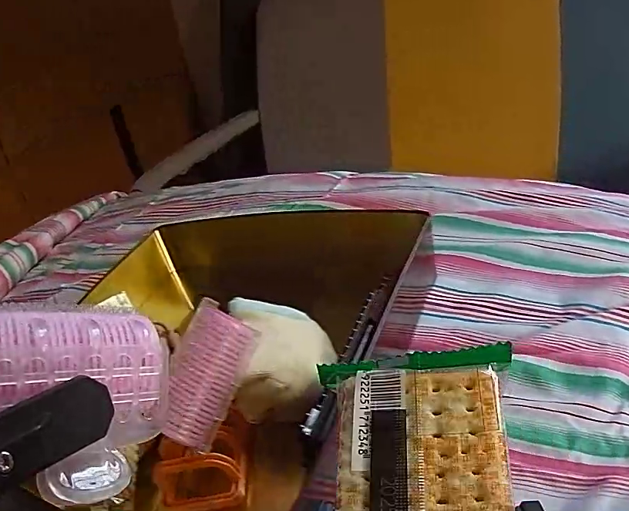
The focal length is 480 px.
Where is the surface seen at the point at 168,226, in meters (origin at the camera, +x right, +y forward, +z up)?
(-0.144, 0.455, 0.035)

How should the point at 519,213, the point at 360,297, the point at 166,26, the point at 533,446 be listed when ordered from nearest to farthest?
the point at 533,446 < the point at 360,297 < the point at 519,213 < the point at 166,26

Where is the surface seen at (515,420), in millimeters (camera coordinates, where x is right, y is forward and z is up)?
(107, 227, -87)

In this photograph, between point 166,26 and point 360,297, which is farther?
point 166,26

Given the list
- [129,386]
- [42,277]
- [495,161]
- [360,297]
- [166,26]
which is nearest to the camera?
[129,386]

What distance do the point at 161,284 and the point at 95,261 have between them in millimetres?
200

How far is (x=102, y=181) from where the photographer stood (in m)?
1.397

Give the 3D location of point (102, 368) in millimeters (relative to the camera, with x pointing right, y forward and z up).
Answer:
(-65, 131, -29)

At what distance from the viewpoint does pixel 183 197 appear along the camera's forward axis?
703mm

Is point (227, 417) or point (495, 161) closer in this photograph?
point (227, 417)

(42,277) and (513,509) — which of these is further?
(42,277)

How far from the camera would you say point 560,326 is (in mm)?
273

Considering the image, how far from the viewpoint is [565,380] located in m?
0.242

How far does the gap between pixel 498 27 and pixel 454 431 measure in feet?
3.211

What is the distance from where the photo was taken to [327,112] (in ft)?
3.796

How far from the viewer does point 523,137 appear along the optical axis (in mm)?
920

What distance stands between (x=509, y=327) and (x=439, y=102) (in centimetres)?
81.7

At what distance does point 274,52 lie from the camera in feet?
3.889

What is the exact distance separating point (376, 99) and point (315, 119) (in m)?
0.175

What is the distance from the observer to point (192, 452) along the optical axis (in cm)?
21.9

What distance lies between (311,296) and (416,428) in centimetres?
25.3

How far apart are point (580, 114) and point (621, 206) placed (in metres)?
0.543

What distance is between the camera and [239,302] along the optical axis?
0.907 ft
